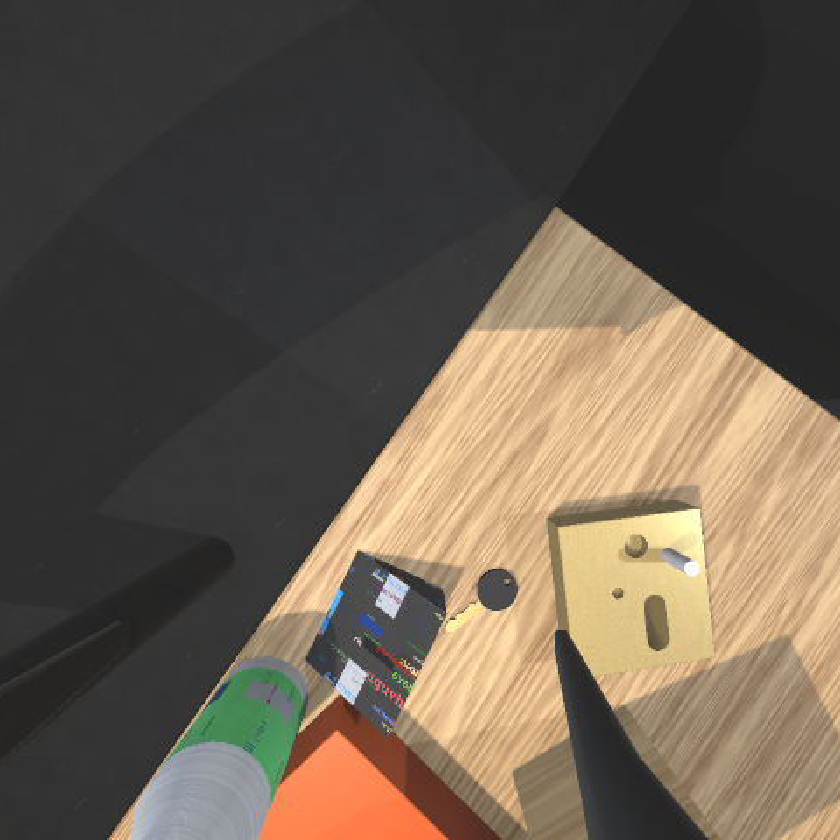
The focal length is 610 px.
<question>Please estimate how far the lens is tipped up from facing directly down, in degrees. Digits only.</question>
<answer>1</answer>
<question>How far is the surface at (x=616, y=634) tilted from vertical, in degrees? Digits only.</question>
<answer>90</answer>
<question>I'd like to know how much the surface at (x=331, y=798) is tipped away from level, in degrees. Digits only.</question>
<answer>0</answer>
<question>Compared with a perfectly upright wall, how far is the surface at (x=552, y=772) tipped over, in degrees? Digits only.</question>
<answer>0</answer>
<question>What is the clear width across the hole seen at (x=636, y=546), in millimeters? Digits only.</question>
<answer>13</answer>
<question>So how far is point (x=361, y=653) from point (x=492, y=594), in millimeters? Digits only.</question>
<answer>81</answer>
